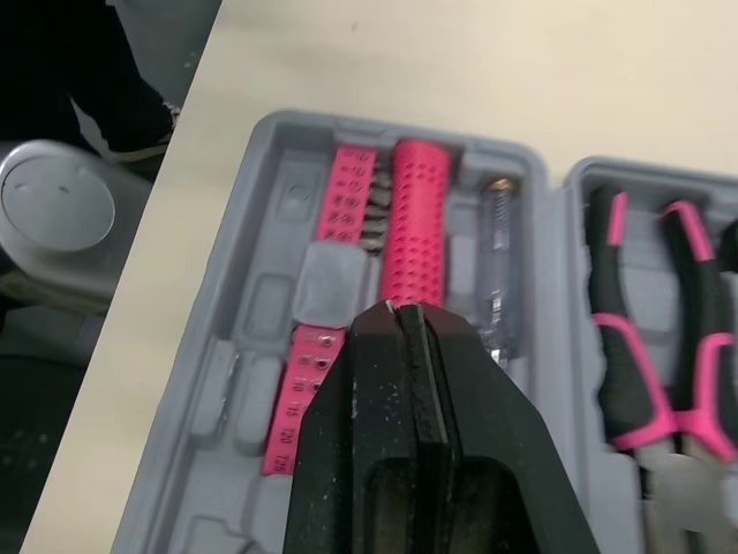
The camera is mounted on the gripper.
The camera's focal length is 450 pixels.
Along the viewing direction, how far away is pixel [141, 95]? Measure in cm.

86.6

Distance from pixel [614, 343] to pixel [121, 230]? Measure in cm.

26.8

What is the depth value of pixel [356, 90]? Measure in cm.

21.4

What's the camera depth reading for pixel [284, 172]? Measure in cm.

18.3

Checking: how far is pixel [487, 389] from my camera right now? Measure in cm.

6.5

